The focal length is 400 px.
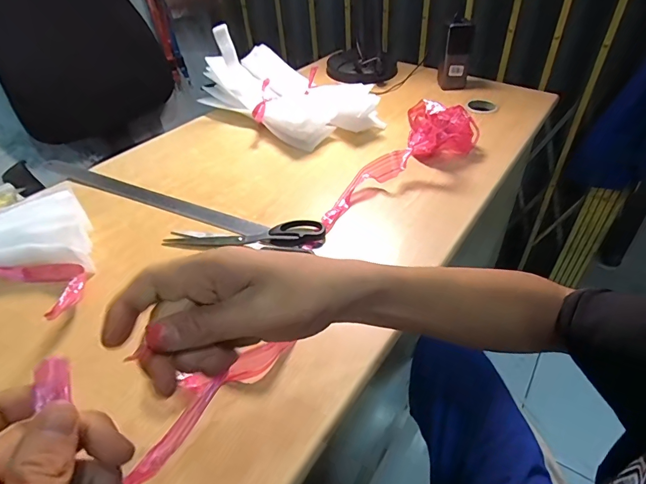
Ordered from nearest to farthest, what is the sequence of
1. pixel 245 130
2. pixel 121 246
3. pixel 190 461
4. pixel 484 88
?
pixel 190 461
pixel 121 246
pixel 245 130
pixel 484 88

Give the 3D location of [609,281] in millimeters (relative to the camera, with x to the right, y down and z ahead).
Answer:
(1176, 160, 1498)

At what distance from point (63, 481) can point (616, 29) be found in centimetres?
106.4

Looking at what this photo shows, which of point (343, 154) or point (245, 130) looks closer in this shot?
point (343, 154)

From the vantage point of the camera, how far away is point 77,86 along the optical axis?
52.84 inches

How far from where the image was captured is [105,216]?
59.5cm

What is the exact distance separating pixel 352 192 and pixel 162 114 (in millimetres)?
1164

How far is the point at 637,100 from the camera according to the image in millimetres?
794

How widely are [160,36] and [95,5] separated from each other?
0.572ft

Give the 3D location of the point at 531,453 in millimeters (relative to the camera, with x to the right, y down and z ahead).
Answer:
(265, 268, 471)

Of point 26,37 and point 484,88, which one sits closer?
point 484,88

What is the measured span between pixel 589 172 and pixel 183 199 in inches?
38.49

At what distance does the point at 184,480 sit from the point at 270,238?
0.918 feet

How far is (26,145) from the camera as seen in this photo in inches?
50.11

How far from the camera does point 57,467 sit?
174 mm

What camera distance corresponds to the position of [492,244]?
4.467ft

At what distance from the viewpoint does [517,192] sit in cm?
121.0

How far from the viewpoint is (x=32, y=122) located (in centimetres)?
129.0

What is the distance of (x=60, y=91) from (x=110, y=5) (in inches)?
11.76

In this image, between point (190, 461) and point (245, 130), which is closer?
point (190, 461)

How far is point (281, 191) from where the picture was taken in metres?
0.622

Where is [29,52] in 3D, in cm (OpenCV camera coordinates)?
(-82.2, -53.6, 124.2)

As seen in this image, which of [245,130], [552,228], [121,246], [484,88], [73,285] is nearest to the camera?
[73,285]
